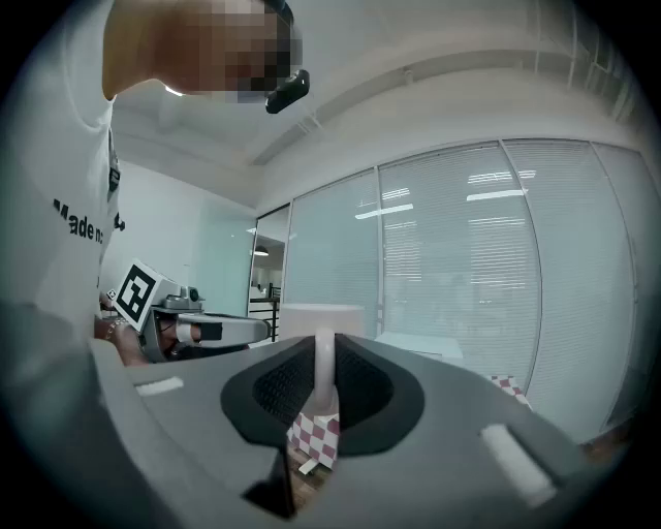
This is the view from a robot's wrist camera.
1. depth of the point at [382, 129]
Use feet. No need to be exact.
5 ft
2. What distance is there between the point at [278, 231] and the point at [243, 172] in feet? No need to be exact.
5 ft
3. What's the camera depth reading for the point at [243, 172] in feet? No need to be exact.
9 ft
